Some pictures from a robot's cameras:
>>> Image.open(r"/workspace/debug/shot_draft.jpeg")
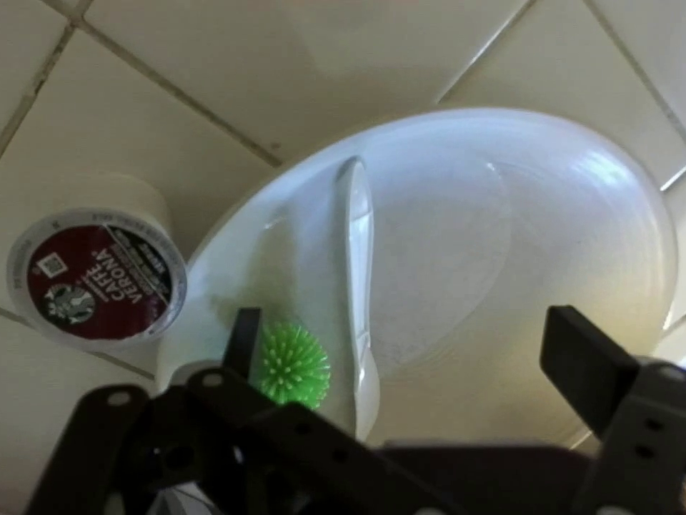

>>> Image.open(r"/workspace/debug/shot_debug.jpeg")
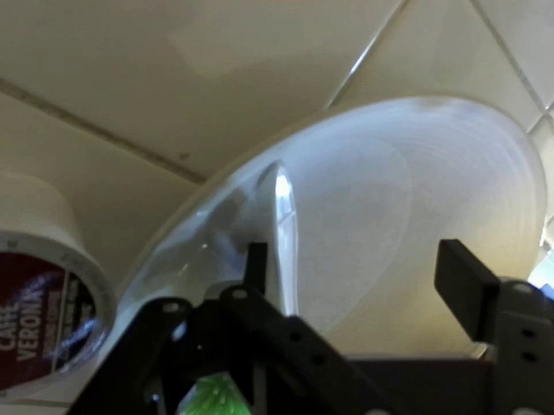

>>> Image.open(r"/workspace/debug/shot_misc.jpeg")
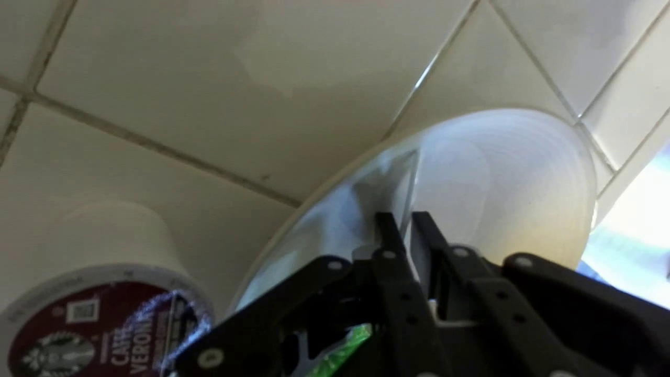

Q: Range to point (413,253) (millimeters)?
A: 166 millimeters
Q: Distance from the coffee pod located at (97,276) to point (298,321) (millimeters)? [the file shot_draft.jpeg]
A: 88 millimeters
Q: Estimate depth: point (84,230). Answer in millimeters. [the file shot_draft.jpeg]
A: 141 millimeters
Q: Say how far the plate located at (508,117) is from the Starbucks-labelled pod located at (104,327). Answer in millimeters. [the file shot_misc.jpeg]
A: 167 millimeters
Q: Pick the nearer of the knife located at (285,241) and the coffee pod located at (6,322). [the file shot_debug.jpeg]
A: The coffee pod
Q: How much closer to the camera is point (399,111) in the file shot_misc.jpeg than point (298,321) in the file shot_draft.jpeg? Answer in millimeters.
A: 53 millimeters
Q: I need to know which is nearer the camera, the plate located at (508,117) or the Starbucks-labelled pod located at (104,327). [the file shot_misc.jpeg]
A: The Starbucks-labelled pod
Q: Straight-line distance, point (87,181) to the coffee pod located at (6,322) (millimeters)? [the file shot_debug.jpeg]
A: 52 millimeters
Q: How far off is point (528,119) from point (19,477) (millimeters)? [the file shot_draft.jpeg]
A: 270 millimeters
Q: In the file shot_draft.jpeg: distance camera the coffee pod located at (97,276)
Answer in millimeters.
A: 149 millimeters
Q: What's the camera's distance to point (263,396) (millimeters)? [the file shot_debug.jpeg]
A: 103 millimeters
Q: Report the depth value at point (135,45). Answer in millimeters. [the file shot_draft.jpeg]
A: 163 millimeters
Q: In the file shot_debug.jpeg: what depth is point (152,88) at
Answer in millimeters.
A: 130 millimeters
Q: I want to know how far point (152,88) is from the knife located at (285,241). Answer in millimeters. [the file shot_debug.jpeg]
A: 69 millimeters
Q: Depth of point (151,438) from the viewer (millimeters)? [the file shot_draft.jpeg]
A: 106 millimeters
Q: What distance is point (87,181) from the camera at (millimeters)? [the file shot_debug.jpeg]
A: 135 millimeters
